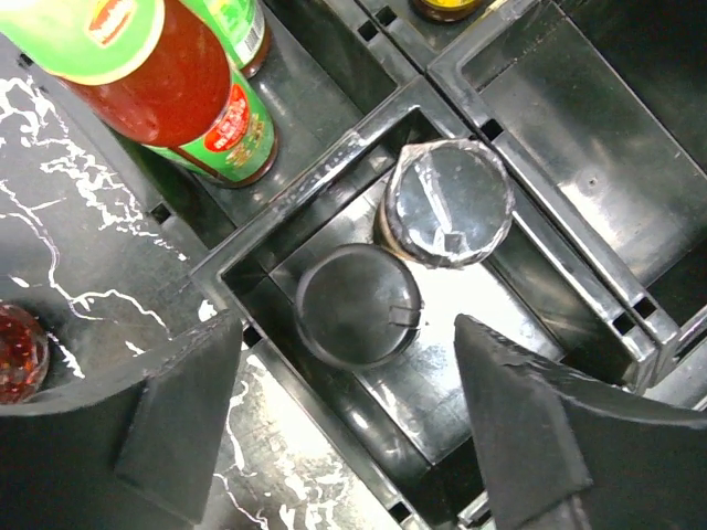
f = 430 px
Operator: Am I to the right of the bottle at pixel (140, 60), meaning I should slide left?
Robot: yes
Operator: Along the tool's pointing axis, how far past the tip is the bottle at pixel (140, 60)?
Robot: 0.042 m or so.
